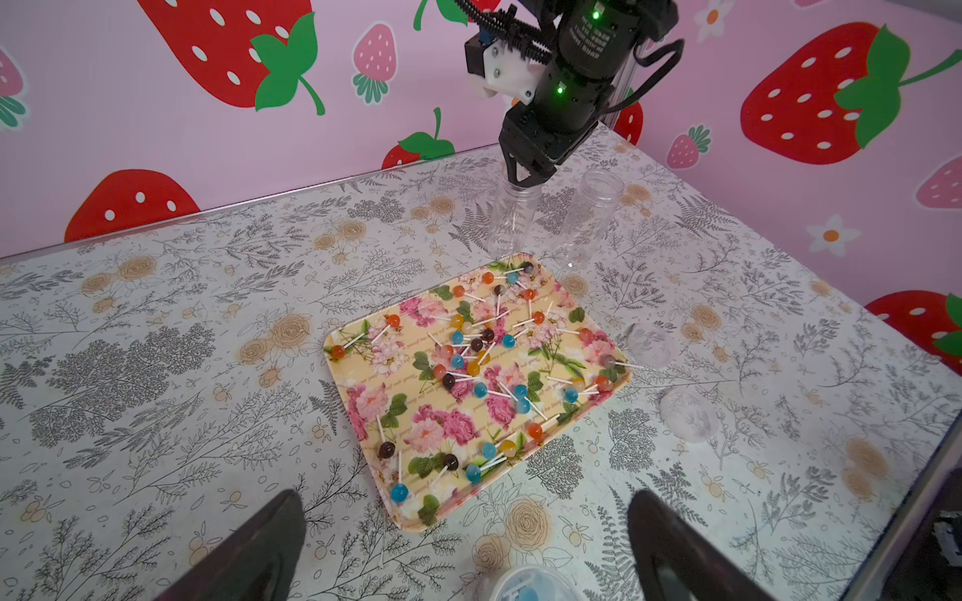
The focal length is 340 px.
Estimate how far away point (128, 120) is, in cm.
37.7
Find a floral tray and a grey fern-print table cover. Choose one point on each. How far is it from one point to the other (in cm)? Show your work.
Floral tray: pixel (439, 422), depth ~ 33.6 cm
Grey fern-print table cover: pixel (172, 411), depth ~ 32.6 cm
Gap across the image ~ 25.9 cm
Depth gap = 33.6 - 32.6 = 1.0 cm
Straight-line distance = sqrt(gap across the image**2 + depth gap**2) = sqrt(25.9**2 + 1.0**2) = 25.9 cm
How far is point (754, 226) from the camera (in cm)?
62.0
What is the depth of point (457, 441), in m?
0.327
